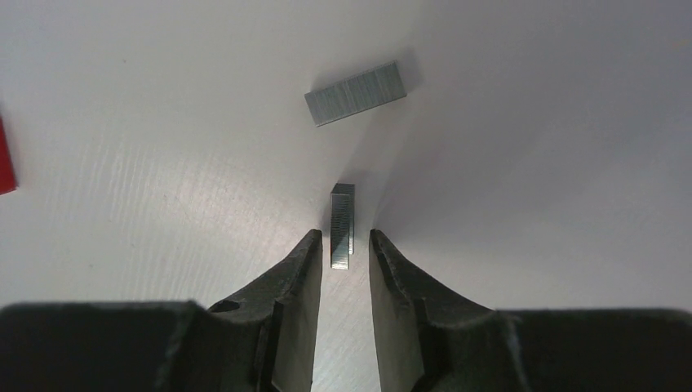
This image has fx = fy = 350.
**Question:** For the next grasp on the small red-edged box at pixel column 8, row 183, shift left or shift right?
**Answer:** left

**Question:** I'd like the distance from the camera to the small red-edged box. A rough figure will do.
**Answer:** roughly 168 mm

